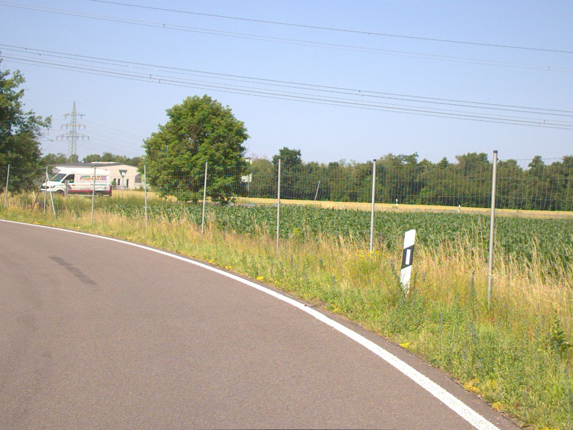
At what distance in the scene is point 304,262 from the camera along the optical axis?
21623 millimetres

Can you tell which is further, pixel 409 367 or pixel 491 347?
pixel 491 347

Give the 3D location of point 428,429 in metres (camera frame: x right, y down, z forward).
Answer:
(0.91, 1.37, 7.86)

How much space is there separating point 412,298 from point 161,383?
550 cm

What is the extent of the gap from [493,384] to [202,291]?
914 cm

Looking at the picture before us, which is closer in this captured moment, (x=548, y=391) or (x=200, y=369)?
(x=548, y=391)

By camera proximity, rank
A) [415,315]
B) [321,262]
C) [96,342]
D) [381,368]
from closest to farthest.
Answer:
1. [381,368]
2. [96,342]
3. [415,315]
4. [321,262]

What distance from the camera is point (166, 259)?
79.4 ft

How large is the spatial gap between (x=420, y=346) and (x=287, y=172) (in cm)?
1208

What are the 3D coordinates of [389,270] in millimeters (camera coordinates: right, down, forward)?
(1516, 808, 18135)

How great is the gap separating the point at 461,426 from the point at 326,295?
8.45 meters

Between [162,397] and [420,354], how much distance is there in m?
2.90

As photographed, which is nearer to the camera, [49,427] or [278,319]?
[49,427]

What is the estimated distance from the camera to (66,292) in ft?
57.6

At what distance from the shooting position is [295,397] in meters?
9.17

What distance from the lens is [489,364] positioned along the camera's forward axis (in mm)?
9764

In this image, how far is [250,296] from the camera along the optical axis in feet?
55.8

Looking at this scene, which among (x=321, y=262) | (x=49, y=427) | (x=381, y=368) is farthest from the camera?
(x=321, y=262)

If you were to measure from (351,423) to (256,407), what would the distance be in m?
0.81

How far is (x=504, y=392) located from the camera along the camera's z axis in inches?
343

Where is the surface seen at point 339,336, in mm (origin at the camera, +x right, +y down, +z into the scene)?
(549, 1242, 12665)

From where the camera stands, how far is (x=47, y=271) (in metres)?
21.5

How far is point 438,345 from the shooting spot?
11.4m
